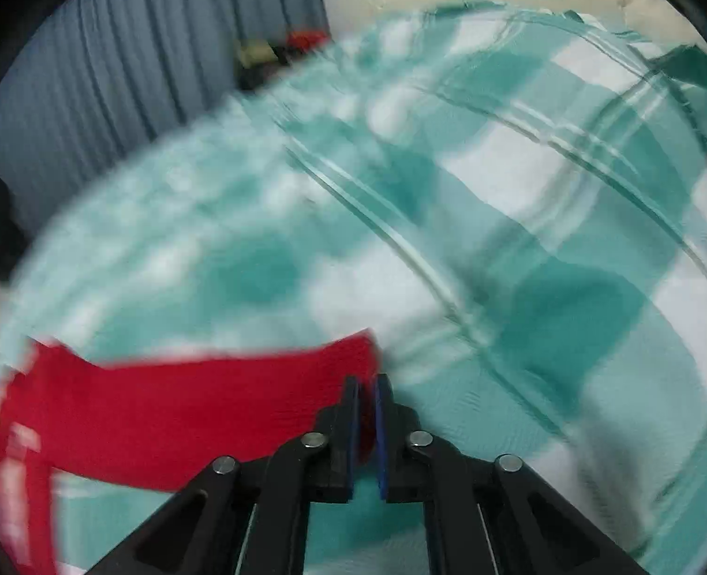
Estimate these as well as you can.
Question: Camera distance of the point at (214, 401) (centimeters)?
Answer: It's about 14.7 centimeters away.

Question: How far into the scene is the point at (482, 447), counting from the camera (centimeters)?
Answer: The camera is 10.5 centimeters from the point at (482, 447).

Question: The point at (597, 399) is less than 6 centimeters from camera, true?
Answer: Nope.

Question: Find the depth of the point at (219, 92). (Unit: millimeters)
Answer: It's 1468 millimeters away.

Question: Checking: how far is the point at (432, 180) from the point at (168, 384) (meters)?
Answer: Best guess: 0.242 meters.

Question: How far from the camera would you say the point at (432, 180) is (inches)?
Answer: It's roughly 7.9 inches from the lens.

